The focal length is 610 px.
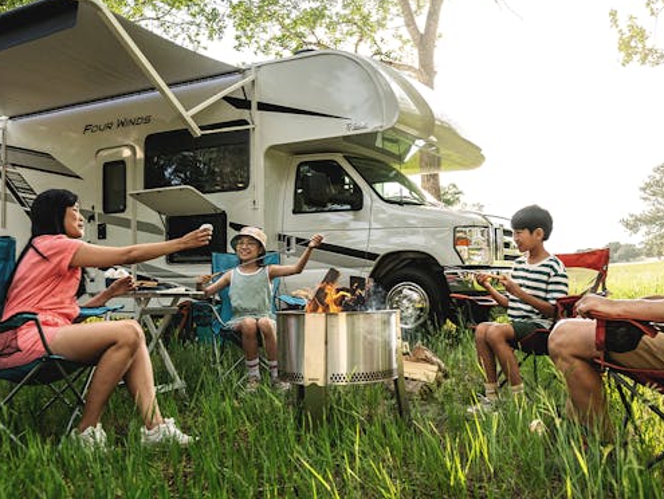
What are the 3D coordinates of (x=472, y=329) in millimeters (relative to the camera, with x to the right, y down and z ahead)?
(1457, 819, 6186)

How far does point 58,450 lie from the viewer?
2.72 meters

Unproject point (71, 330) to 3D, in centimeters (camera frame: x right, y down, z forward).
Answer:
(-127, 40, 313)

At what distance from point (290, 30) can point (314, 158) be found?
9.96 meters

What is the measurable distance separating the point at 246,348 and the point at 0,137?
5.40 m

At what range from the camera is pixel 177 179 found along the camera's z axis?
24.8ft

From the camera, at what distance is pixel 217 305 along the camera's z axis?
17.8 ft

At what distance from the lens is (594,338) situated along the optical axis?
215 cm

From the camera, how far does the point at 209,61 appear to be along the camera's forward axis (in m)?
6.59

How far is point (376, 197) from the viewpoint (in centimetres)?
670

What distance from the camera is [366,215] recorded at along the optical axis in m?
6.67

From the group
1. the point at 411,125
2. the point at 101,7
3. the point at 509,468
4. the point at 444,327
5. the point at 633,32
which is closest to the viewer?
the point at 509,468

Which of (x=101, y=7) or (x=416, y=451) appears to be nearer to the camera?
(x=416, y=451)

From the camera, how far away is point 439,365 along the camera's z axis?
463cm

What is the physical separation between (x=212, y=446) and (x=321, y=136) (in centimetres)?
437

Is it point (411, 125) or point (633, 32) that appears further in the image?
point (633, 32)

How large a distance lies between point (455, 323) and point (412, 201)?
1486 millimetres

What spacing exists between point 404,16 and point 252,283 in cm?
1183

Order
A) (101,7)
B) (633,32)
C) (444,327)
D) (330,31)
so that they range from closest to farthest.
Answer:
(101,7), (444,327), (633,32), (330,31)

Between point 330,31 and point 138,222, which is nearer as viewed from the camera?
point 138,222

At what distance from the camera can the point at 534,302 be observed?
120 inches

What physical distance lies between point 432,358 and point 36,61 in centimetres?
497

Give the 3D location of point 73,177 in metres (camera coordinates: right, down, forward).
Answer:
(-3.26, -0.91, 8.11)
